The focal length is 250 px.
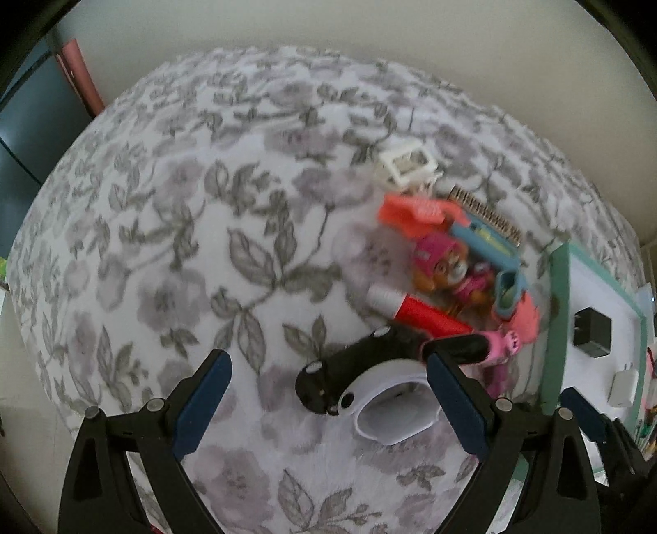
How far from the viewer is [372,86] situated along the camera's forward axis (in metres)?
0.27

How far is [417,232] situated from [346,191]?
7.0 cm

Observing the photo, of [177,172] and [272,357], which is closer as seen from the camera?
[272,357]

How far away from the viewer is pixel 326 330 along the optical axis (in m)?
0.17

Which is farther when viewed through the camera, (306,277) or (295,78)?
(295,78)

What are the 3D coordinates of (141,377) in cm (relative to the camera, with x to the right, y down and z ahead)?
(-15.0, 7.7, 15.3)

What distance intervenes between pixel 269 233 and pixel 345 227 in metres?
0.06

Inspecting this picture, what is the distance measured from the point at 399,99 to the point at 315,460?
0.39 metres

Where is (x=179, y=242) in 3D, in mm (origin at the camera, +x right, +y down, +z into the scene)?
(-127, -35, 189)

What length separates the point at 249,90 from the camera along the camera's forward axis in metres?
0.27

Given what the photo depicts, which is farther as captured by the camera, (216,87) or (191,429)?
(216,87)

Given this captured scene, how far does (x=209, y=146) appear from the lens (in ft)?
0.74

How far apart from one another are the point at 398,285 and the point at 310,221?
0.274ft

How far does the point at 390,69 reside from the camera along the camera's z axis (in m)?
0.29

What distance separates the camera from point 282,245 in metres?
0.19

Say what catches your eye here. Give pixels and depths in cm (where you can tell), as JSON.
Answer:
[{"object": "floral cloth", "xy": [185, 246], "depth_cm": 18.8}, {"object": "gold comb", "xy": [489, 215], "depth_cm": 18.5}, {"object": "pink roll", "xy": [80, 74]}]

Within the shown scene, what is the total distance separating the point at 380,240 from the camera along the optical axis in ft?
0.63

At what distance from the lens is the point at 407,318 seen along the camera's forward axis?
0.15 metres
